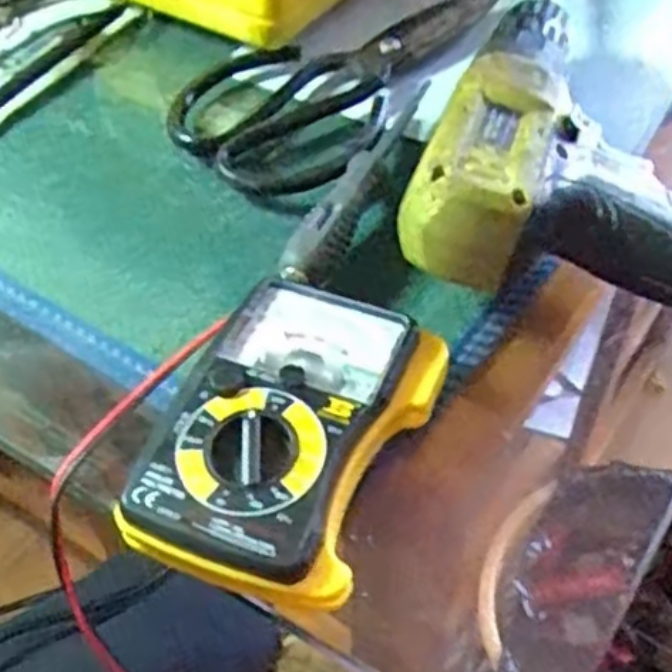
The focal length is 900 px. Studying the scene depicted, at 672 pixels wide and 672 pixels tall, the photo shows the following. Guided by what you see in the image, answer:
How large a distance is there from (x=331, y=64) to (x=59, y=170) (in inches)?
5.58

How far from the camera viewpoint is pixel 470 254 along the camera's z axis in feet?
1.108

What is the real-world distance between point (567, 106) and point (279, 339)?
149mm

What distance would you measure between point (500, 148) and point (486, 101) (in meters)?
0.026

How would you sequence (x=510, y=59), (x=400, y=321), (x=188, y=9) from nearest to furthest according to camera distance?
(x=400, y=321) < (x=510, y=59) < (x=188, y=9)

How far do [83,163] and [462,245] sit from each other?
0.198 meters

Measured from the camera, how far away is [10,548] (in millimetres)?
1086

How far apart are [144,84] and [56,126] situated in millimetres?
53

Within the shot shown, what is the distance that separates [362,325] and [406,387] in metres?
0.032

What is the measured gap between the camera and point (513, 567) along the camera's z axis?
0.787 m

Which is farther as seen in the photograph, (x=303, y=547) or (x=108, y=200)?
(x=108, y=200)

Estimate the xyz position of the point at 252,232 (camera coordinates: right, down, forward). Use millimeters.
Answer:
(-36, -45, 398)

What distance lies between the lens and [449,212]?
0.325m

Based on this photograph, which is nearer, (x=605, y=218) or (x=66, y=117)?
(x=605, y=218)

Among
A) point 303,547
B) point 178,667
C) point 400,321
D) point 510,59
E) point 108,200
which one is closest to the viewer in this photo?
point 303,547

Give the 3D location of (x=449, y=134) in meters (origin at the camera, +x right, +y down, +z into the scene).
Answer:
(0.043, -0.076, 0.342)

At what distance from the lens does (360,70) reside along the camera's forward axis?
44.7 centimetres

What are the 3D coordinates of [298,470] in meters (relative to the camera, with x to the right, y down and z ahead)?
(-0.012, 0.043, 0.288)

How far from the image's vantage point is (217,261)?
15.42 inches

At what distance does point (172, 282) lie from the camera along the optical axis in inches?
15.18

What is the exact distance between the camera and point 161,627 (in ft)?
1.794

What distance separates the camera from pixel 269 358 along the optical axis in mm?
321

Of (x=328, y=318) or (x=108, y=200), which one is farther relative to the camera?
(x=108, y=200)
